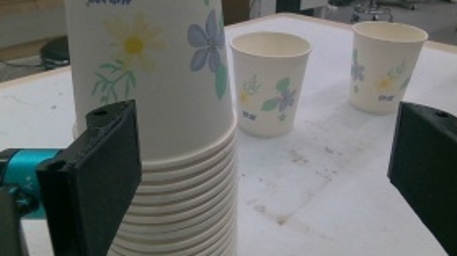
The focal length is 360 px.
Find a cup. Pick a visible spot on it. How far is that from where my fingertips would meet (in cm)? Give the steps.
Where the fingertips would meet: at (263, 142), depth ≈ 11.4 cm
Cup: at (260, 79), depth ≈ 29.3 cm
Forward = object depth - fingertip depth = 29.3 - 11.4 = 17.9 cm
Right of the fingertips ≈ 1.3 cm
Down from the fingertips ≈ -4.0 cm
Total distance = sqrt(forward^2 + right^2 + down^2) = sqrt(17.9^2 + 1.3^2 + (-4.0)^2) = 18.4 cm
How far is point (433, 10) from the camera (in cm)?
375.9
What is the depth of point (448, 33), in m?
2.978
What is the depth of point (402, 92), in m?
0.357
